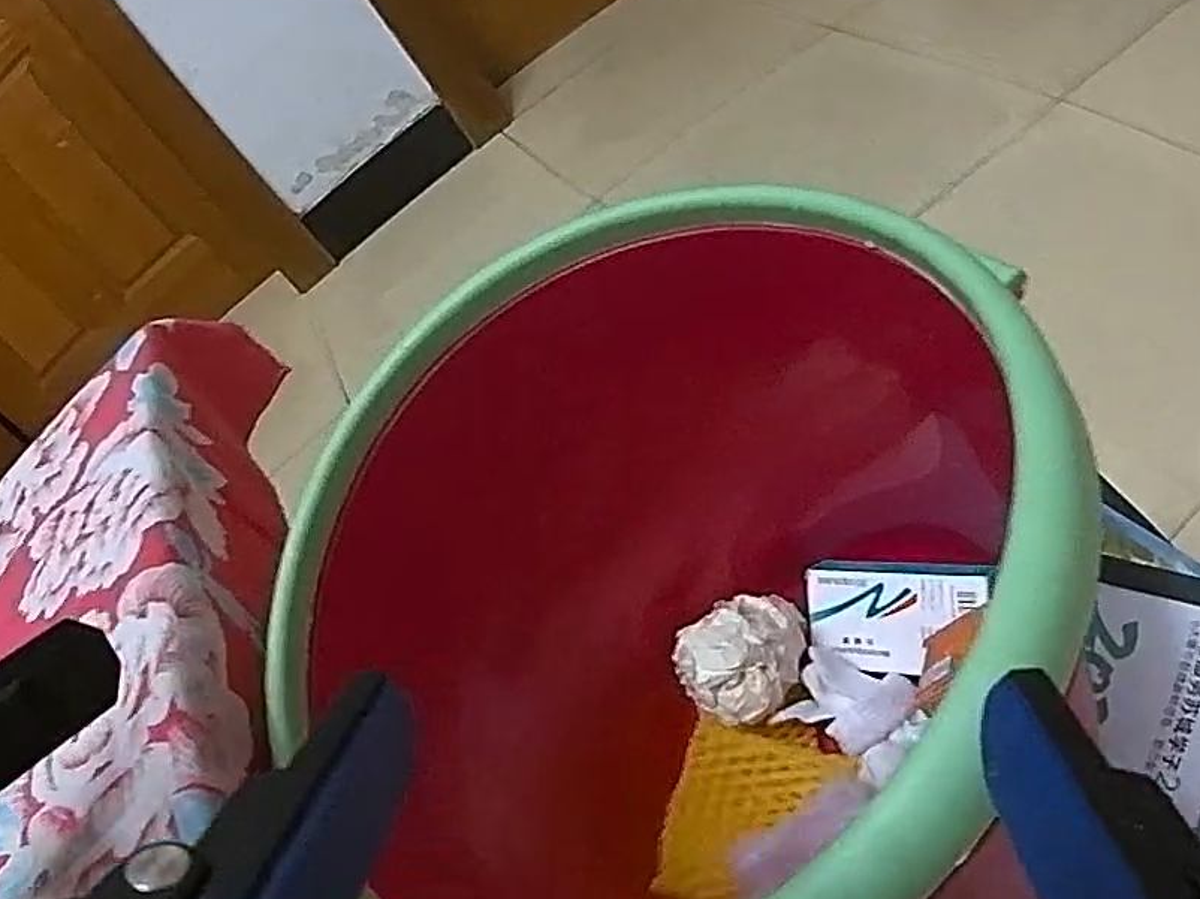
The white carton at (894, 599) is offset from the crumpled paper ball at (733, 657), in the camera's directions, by 7.4 centimeters to the right, 2.3 centimeters up and 1.4 centimeters forward.
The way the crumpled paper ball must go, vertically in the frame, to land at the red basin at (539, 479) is up.
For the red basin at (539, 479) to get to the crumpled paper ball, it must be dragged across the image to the right.
